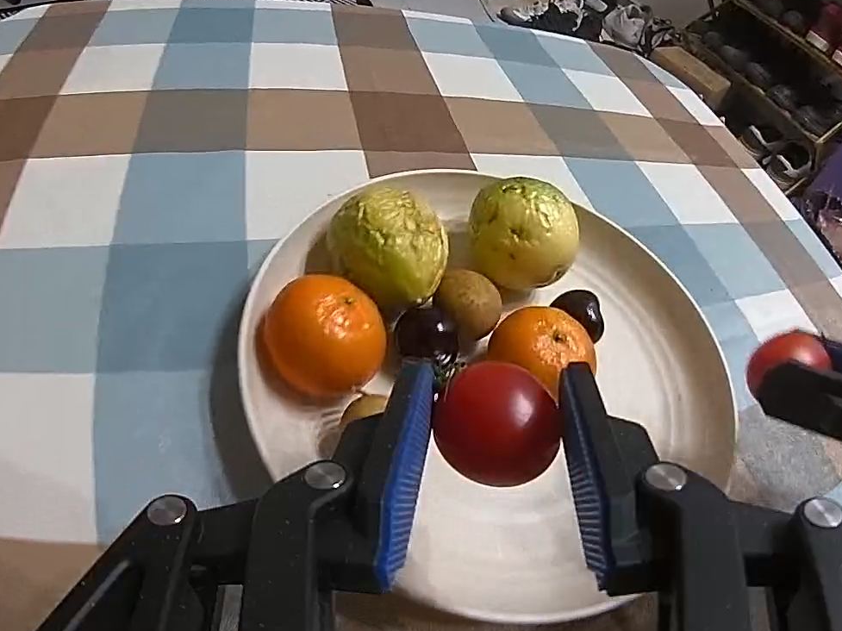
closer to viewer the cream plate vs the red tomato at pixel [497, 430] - The red tomato
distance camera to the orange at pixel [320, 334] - 0.164 m
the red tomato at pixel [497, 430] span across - 0.029 m
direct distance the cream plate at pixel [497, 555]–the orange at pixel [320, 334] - 0.097 m
